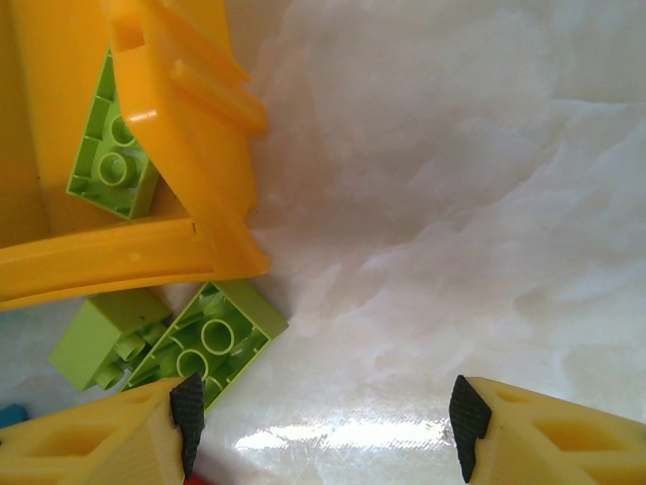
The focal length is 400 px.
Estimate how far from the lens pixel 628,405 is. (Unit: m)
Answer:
Around 0.132 meters.
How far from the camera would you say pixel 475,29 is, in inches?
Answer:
Around 5.3 inches.
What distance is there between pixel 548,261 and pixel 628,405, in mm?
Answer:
Around 55 millimeters.
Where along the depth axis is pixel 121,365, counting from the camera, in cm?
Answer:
Around 15.7 centimeters.
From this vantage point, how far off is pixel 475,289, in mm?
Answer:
Around 141 millimeters.
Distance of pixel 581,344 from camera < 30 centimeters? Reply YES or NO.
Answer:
YES.
